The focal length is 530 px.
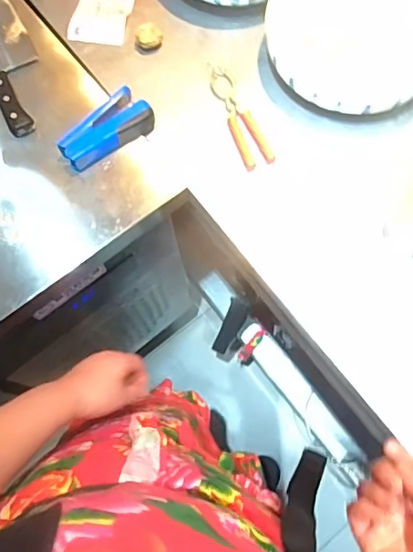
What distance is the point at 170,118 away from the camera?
27.24 inches

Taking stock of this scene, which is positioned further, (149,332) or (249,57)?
(149,332)

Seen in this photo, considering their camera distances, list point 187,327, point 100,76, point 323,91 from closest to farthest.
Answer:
point 323,91 → point 100,76 → point 187,327

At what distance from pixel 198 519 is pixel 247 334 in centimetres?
94.4

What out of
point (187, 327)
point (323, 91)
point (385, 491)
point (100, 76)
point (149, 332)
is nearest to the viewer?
point (385, 491)

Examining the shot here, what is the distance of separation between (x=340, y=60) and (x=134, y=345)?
0.741 meters

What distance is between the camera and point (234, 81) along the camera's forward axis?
27.55 inches

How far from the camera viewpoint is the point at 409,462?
431 millimetres

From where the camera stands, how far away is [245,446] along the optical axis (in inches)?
52.45

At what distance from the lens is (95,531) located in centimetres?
24.0

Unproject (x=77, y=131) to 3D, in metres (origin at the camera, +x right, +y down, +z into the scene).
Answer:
(-0.160, -0.180, 0.651)

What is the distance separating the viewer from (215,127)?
0.684 meters

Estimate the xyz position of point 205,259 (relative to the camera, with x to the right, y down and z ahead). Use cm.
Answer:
(-0.2, -3.9, 122.1)

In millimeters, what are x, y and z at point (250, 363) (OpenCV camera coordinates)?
(110, 219, 1340)

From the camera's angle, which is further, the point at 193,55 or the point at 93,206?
the point at 193,55

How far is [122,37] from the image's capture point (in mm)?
735

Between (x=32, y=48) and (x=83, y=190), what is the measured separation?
0.242m

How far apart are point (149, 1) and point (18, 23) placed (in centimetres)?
19.2

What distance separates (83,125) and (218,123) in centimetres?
17.3

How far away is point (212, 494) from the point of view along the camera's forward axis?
439 millimetres

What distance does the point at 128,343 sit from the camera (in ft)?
3.711

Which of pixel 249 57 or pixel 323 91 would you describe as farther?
pixel 249 57

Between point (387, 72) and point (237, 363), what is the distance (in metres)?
0.864
